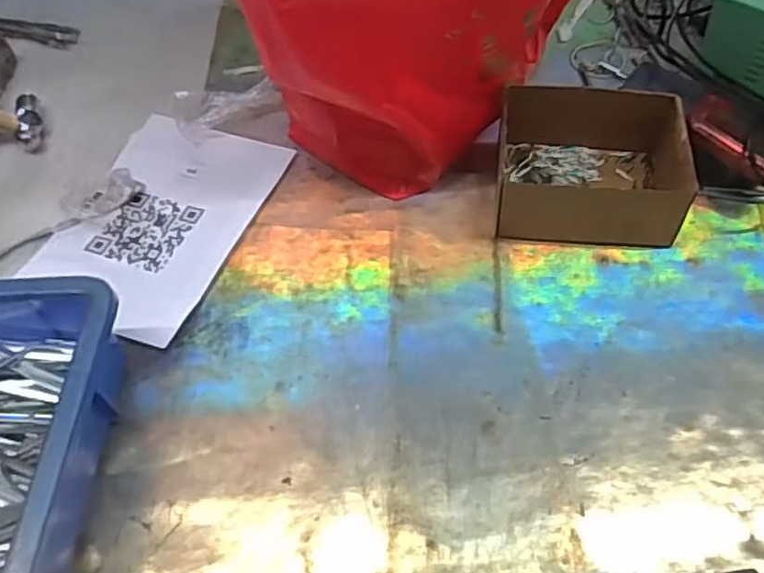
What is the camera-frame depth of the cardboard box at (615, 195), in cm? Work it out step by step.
Edges: (498, 165), (695, 165)
Actual size across the view ≈ 17.0 cm
Size in pixels = 695 − 498 = 197 px
Focal length ≈ 670 px
Distance from the camera = focal length × actual size ÷ size in pixels = 670 × 17.0 ÷ 197 = 57.8 cm
